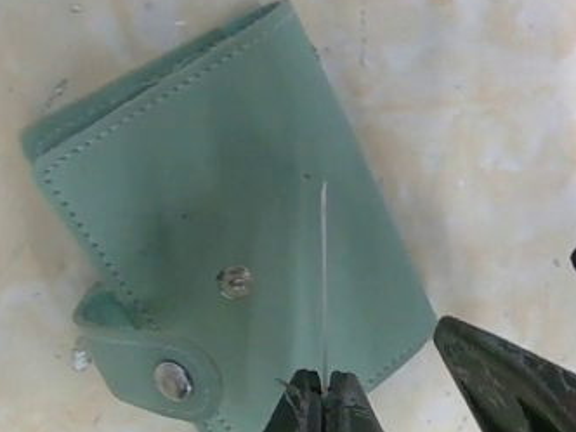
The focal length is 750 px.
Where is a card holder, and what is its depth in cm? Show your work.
Pixel: (219, 226)
Edge pixels: (74, 310), (370, 173)
Apparent span = √((370 − 74)² + (310 − 173)²) = 326 px
True span ≈ 8.6 cm
Distance = focal length × true span / apparent span = 750 × 8.6 / 326 = 19.8 cm
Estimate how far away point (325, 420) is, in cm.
12.2
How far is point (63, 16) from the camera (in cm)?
17.5
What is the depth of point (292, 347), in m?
0.20
